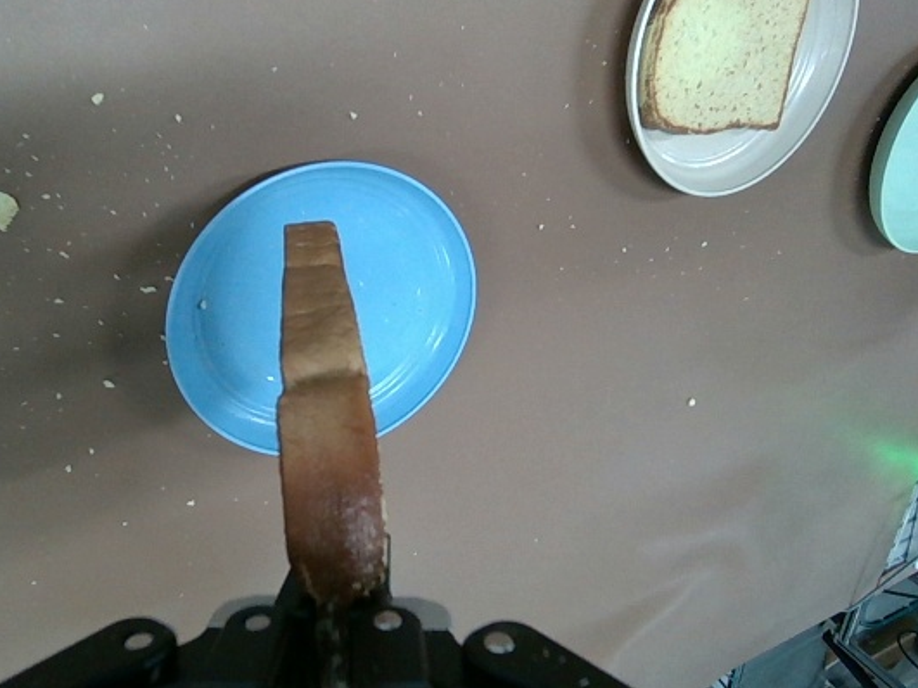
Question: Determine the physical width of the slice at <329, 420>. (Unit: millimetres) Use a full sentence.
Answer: The slice at <329, 420> measures 18 millimetres across.

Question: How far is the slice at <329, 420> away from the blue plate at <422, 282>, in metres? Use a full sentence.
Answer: The distance from the slice at <329, 420> to the blue plate at <422, 282> is 0.328 metres.

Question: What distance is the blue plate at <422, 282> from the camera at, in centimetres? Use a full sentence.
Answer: From the lens, the blue plate at <422, 282> is about 44.6 centimetres away.

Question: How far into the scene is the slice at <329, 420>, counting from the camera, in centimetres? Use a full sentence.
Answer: The range from the camera to the slice at <329, 420> is 12.2 centimetres.

